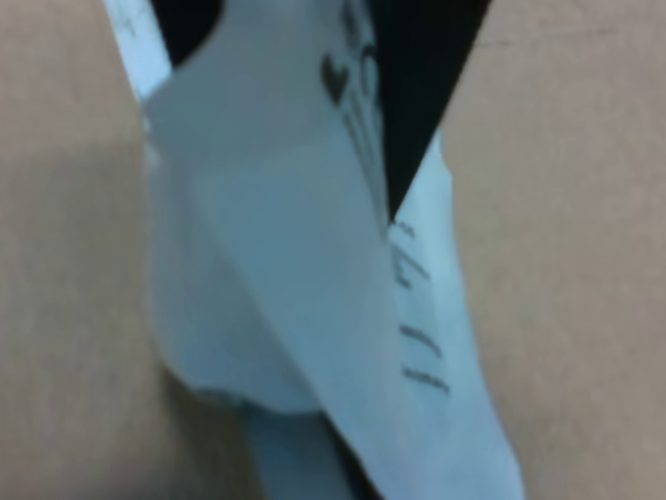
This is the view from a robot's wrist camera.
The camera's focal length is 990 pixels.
(1) The spot at (611, 137) and the spot at (10, 8): distance?
A. 2 centimeters
B. 5 centimeters
C. 10 centimeters
Solution: C
(2) I need to know: is the spot at (10, 8) nearer the camera than the spot at (66, 487) is?
A. Yes
B. No
Solution: B
(3) Tell me the distance from the viewpoint to the spot at (487, 107).
A. 27 centimeters
B. 46 centimeters
C. 16 centimeters
Solution: C
(4) How far from the spot at (66, 487) is the spot at (445, 215)?
A. 1 centimeter
B. 6 centimeters
C. 2 centimeters
D. 4 centimeters
Solution: B
(5) Tell me the distance from the camera to the spot at (611, 137).
A. 23 centimeters
B. 16 centimeters
C. 33 centimeters
Solution: B
(6) What distance is the spot at (634, 247) from the camera at?
A. 15 centimeters
B. 24 centimeters
Solution: A
(7) please estimate depth for the spot at (458, 216)
A. 14 centimeters
B. 7 centimeters
Solution: A
(8) Distance from camera to the spot at (445, 215): does it exceed 6 centimeters?
A. Yes
B. No
Solution: A
